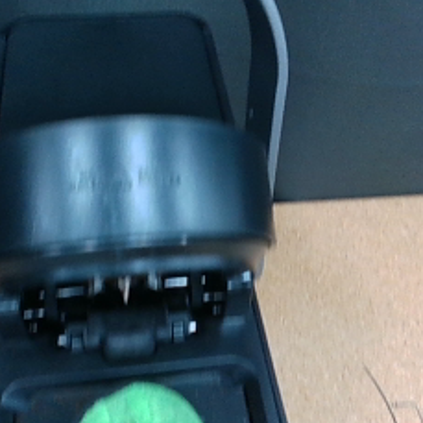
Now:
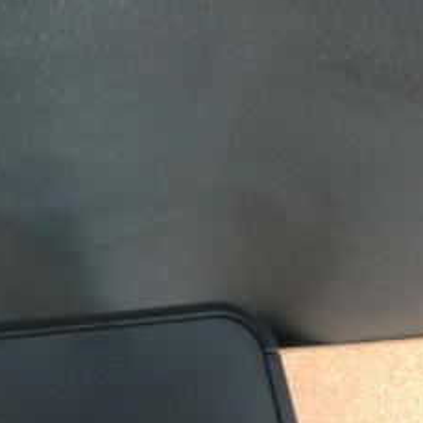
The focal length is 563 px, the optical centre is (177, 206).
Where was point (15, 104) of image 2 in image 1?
out of view
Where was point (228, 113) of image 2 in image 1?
out of view
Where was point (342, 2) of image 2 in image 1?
out of view
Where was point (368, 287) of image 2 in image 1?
[311, 120]
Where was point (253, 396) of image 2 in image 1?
[195, 45]
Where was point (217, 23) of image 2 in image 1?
out of view
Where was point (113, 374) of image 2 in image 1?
[117, 35]
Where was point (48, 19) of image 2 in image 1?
out of view
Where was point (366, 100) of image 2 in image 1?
out of view
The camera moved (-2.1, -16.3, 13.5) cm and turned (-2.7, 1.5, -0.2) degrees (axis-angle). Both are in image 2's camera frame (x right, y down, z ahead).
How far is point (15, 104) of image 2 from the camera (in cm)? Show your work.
Same point in image 1: out of view, so can't triangulate
Estimated depth ≈ 22.8 cm
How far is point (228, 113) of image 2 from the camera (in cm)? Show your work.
Same point in image 1: out of view, so can't triangulate
Estimated depth ≈ 26.5 cm
